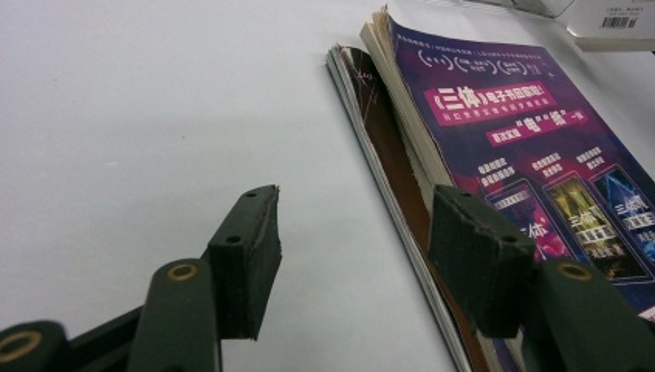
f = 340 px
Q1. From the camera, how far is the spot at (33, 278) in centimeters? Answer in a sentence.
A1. The distance between the lens and the spot at (33, 278) is 11.2 cm.

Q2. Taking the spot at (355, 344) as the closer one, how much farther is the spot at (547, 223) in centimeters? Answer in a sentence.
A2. The depth of the spot at (547, 223) exceeds that of the spot at (355, 344) by 4.1 cm.

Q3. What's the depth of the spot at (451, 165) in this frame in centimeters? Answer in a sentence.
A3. The distance from the camera to the spot at (451, 165) is 17.0 cm.

